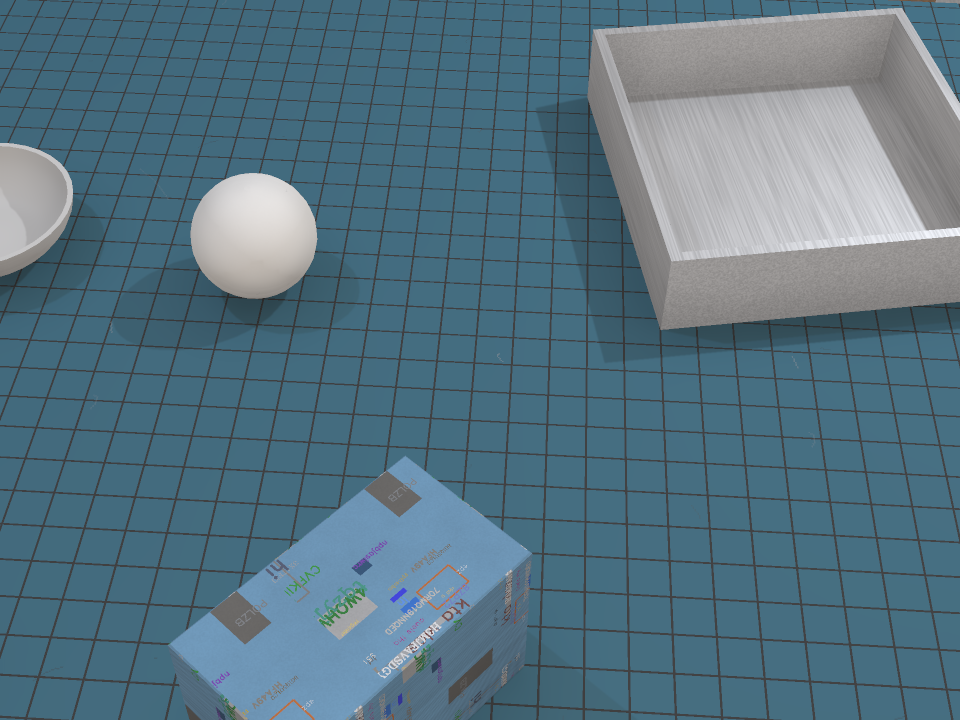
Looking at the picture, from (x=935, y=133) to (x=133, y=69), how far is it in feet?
1.65

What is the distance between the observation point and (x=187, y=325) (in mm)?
741

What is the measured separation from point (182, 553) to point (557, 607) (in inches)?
6.90

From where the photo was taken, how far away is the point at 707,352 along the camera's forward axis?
2.401 feet

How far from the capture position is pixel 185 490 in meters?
0.67

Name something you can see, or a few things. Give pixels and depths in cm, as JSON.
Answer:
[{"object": "ball", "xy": [253, 235], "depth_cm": 70.7}]

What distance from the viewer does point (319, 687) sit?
0.50m

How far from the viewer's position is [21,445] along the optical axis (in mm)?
684

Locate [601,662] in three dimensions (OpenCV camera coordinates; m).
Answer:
(0.053, 0.132, 0.606)

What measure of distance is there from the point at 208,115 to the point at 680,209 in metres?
0.30

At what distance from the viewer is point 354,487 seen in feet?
2.19

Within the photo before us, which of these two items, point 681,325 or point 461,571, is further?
point 681,325

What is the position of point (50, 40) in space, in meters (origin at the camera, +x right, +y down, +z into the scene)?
(-0.284, -0.211, 0.914)

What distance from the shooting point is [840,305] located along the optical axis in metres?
0.75

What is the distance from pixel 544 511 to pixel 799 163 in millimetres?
304

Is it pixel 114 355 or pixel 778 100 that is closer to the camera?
pixel 114 355

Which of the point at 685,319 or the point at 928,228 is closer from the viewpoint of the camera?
the point at 685,319

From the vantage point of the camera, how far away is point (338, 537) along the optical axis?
0.54m
